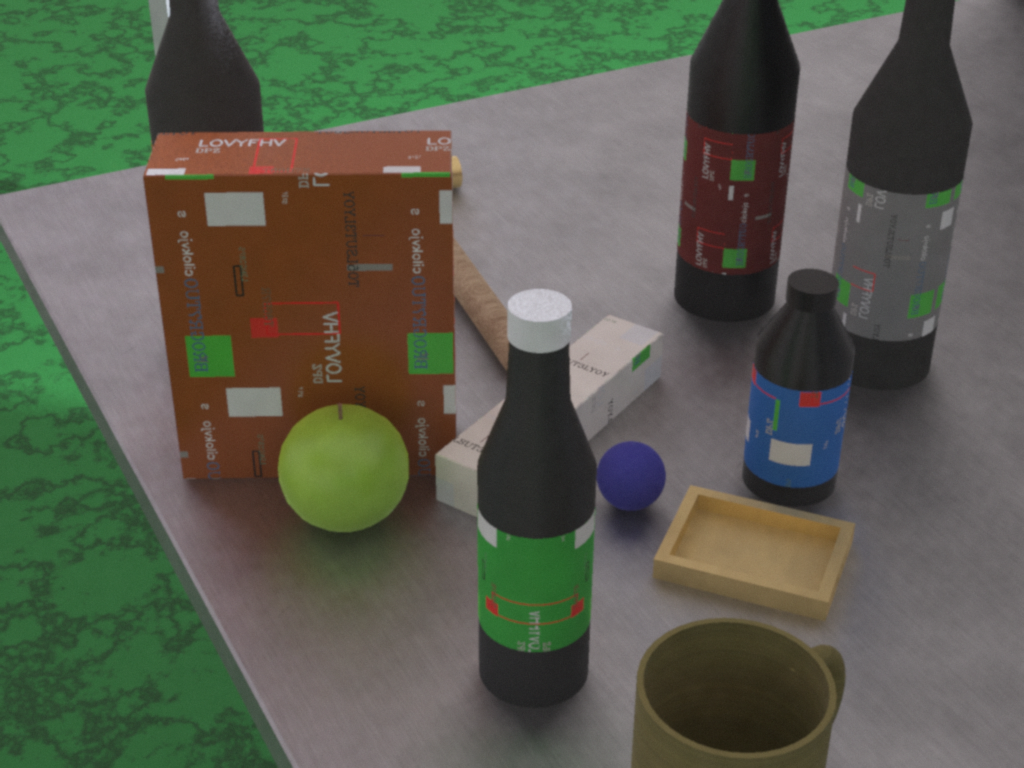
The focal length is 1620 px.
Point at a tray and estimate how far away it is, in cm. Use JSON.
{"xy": [755, 552], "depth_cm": 96.6}
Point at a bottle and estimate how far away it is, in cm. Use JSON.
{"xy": [799, 395], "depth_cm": 96.2}
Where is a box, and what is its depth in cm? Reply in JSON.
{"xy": [303, 288], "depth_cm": 95.4}
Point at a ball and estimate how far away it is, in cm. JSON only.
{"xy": [631, 475], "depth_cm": 97.6}
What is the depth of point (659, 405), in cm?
110.0
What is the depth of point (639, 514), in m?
1.000
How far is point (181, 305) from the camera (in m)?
0.957
